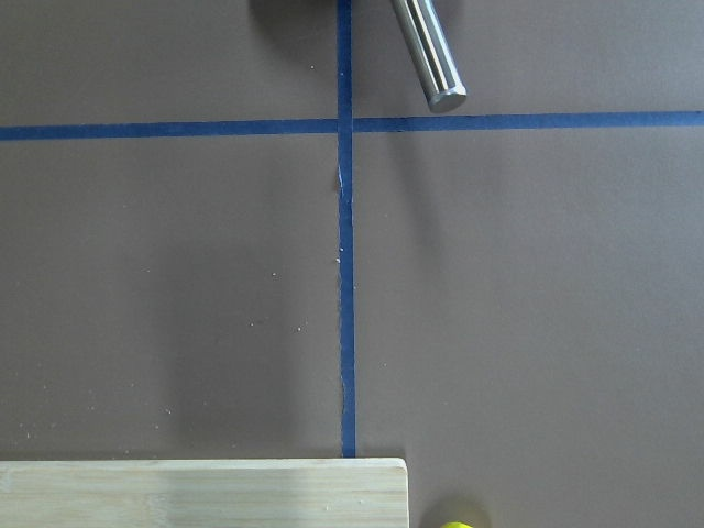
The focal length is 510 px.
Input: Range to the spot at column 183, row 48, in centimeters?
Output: 36.2
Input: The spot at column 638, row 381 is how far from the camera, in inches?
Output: 13.9
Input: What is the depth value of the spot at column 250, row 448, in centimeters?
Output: 36.2
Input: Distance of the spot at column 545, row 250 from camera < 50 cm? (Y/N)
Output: Y.
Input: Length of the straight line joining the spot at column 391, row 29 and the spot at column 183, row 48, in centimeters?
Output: 14.8
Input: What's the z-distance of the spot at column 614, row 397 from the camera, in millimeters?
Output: 354
